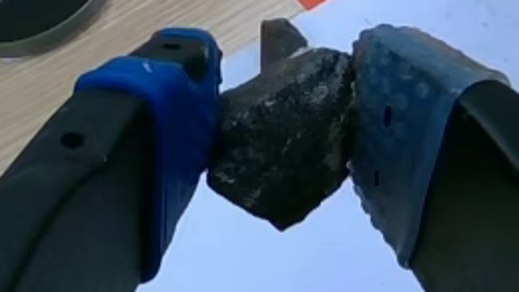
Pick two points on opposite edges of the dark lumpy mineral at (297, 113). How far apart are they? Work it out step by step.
Actual span: about 3.3 cm
Endpoints: (242, 209), (333, 51)
Span in pixels = sqrt((333 - 242)^2 + (209 - 51)^2) = 182 px
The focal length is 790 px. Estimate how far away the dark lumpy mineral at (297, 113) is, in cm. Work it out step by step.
Depth = focal length * actual span / span in pixels = 790 * 3.3 / 182 = 14.3 cm
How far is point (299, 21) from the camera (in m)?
0.340
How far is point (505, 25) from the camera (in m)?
0.322
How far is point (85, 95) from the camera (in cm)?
11.6
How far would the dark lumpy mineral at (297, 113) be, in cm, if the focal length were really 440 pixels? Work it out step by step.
Depth = focal length * actual span / span in pixels = 440 * 3.3 / 182 = 8.0 cm
